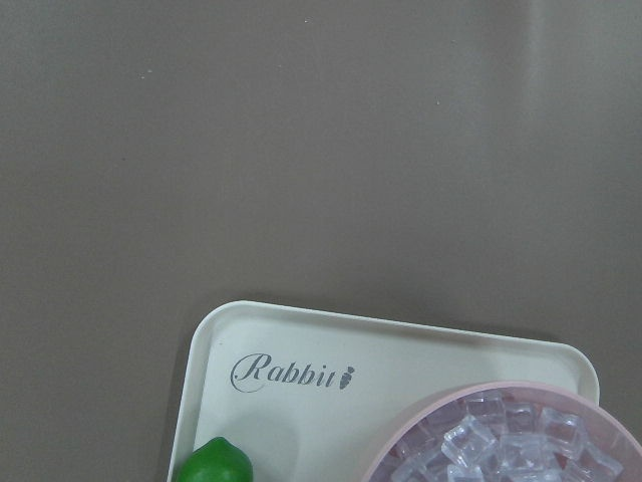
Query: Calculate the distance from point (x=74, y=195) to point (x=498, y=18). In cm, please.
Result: 36.9
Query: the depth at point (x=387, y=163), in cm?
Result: 36.8
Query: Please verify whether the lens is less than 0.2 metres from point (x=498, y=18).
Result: no
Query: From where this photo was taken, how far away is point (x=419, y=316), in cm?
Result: 35.6
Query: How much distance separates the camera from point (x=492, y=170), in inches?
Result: 15.0
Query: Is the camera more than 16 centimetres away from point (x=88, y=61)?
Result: yes
